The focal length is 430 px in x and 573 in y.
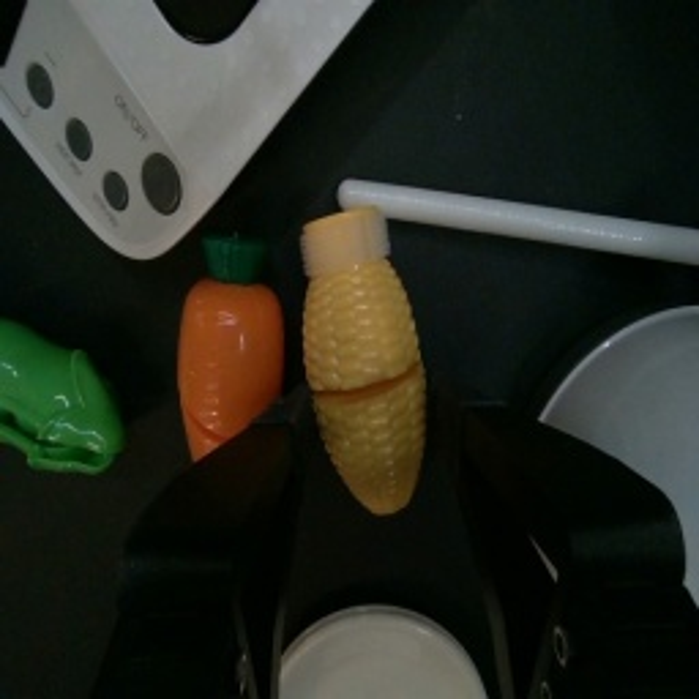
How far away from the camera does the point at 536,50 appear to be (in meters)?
0.146

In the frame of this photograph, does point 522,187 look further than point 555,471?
Yes

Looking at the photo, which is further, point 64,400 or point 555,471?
point 64,400

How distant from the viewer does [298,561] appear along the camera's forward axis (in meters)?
0.185

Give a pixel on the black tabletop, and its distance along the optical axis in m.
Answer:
[602,110], 0.148 m

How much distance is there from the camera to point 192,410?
0.447ft

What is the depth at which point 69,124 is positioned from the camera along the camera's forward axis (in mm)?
131

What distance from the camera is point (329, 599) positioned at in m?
0.188

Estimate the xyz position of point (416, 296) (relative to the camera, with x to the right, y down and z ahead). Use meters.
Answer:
(0.025, -0.015, 0.162)

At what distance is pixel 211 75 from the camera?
0.394ft

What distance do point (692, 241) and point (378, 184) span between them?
10.4cm

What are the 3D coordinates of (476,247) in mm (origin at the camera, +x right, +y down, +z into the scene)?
(47, -29, 158)

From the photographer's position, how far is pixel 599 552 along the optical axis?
70 millimetres

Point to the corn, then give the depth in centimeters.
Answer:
(364,356), 13.0 centimeters

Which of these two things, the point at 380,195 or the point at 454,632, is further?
the point at 454,632

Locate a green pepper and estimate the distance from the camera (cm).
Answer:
[55, 402], 15.4 cm

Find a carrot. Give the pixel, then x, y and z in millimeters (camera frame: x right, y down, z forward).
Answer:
(230, 369), at (-37, 4, 134)

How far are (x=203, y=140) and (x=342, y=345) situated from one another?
0.061 m

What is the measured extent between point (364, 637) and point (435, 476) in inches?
2.48

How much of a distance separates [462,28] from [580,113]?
4.7 centimetres

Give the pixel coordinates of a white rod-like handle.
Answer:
[533,219]

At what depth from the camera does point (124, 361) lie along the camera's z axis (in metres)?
0.172
